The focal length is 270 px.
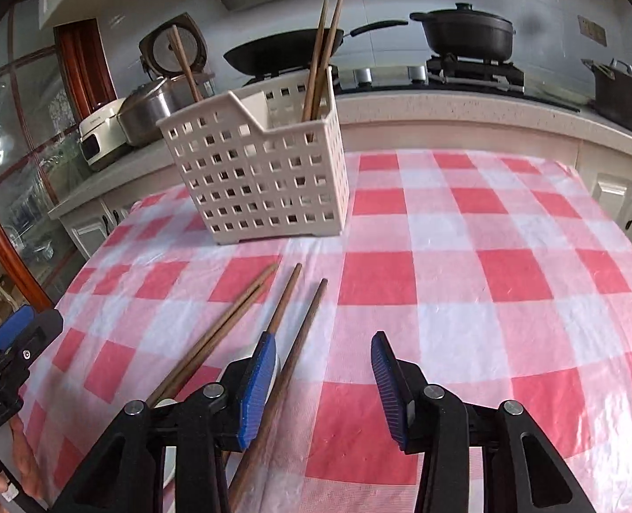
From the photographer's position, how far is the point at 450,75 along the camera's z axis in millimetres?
448

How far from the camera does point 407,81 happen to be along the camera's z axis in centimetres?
44.1

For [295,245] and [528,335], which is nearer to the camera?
[528,335]

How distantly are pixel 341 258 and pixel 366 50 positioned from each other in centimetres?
87.1

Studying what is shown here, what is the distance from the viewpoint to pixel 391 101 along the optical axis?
0.335 meters

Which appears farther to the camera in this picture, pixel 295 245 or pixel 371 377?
pixel 295 245

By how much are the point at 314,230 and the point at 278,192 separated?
4.9cm

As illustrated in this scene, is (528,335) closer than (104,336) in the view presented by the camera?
Yes

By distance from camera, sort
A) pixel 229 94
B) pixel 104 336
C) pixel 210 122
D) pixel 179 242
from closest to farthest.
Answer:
pixel 229 94
pixel 210 122
pixel 104 336
pixel 179 242

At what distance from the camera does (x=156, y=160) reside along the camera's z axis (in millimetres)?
461

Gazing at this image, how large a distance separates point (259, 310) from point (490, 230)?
0.215m

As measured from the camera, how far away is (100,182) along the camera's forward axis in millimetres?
522

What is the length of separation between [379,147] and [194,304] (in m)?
0.350

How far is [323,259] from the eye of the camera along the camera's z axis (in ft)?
0.752

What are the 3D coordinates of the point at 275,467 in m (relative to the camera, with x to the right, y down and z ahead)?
(-0.022, 0.109, 0.110)

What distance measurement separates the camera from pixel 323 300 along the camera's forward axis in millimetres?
195

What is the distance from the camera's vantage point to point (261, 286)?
214 millimetres

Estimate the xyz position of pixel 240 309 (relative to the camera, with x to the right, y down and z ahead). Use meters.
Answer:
(-0.057, 0.040, 0.198)

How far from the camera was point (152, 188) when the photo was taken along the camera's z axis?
0.530 m

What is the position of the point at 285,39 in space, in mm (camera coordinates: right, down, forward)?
(-66, -459, 439)

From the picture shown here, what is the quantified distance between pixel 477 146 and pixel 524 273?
283 millimetres

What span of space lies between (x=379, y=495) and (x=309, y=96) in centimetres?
29.0

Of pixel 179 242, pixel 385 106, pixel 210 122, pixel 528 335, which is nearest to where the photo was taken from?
pixel 528 335
